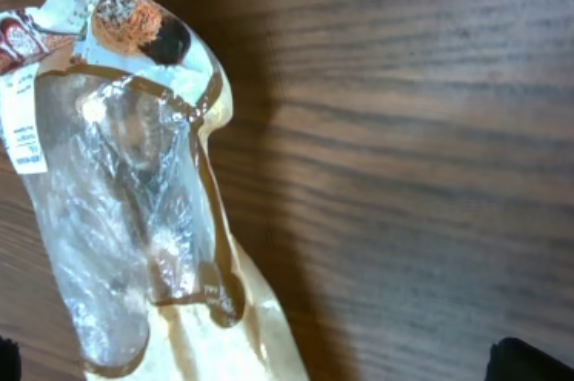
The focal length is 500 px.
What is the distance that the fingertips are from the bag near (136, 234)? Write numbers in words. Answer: Nine centimetres
